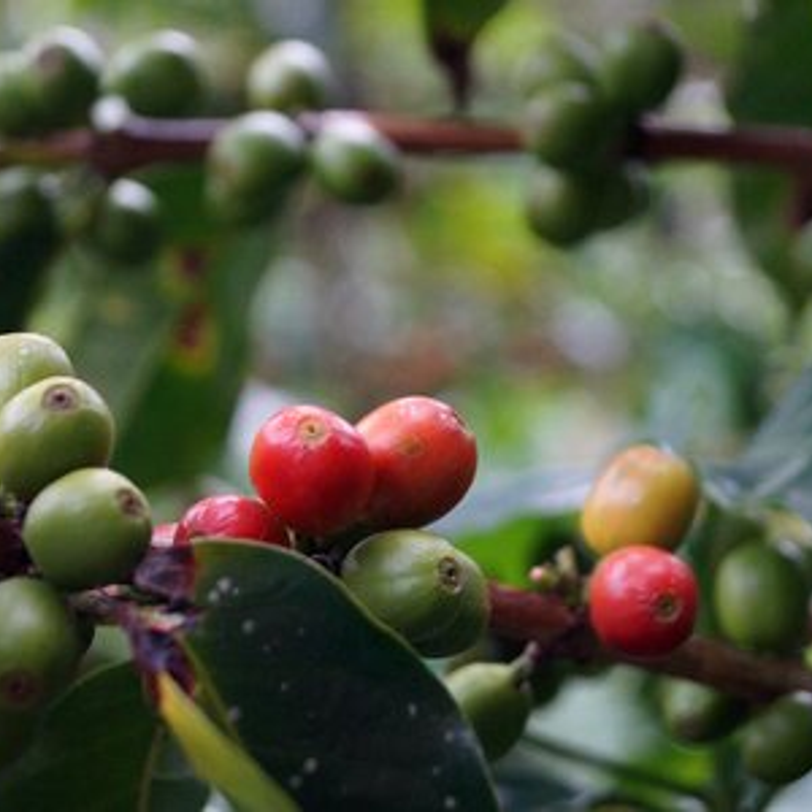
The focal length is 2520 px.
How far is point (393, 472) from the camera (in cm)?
25.6
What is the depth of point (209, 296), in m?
0.420
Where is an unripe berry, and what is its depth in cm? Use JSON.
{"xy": [158, 74], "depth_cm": 36.7}
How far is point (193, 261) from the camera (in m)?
0.421
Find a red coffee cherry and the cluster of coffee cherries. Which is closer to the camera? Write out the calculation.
Red coffee cherry: at (418, 461), depth ≈ 25.5 cm
Cluster of coffee cherries: at (161, 93), depth ≈ 36.9 cm
Comparison: 25.5 < 36.9
Closer: red coffee cherry
